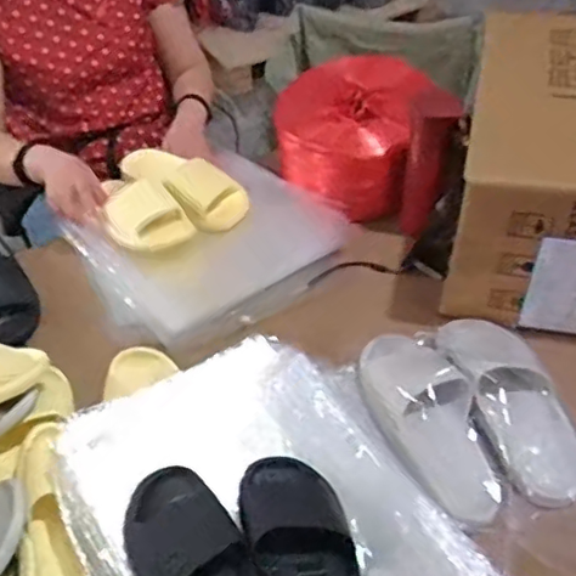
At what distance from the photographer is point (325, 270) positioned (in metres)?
1.021

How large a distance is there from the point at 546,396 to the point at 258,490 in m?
0.344

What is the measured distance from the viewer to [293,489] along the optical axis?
2.328 ft

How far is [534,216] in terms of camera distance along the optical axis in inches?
31.35

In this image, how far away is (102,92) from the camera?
1258 mm

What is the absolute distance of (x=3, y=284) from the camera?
101.3 centimetres

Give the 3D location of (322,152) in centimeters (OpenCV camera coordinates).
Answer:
(5.0, -19.4, 105.1)

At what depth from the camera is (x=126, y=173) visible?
1.136 metres

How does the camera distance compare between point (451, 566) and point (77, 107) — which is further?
point (77, 107)

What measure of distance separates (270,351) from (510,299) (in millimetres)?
312

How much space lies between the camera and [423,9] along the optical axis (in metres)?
2.446

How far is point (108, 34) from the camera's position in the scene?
1.237 m

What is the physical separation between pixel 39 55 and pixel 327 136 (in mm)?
506

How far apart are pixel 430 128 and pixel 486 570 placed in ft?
1.788

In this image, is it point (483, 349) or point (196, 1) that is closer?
point (483, 349)

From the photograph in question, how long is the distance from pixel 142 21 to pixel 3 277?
526mm

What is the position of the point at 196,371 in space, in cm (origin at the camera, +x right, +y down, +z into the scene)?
(-11.4, 10.3, 87.1)

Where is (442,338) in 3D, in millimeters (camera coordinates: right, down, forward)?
(195, 65, 898)

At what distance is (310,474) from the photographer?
2.428ft

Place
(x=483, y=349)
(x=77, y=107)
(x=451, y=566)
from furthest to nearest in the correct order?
1. (x=77, y=107)
2. (x=483, y=349)
3. (x=451, y=566)

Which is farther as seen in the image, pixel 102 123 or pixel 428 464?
pixel 102 123

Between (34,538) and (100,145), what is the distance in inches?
30.00

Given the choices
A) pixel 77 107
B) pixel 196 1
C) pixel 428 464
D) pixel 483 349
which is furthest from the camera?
pixel 196 1
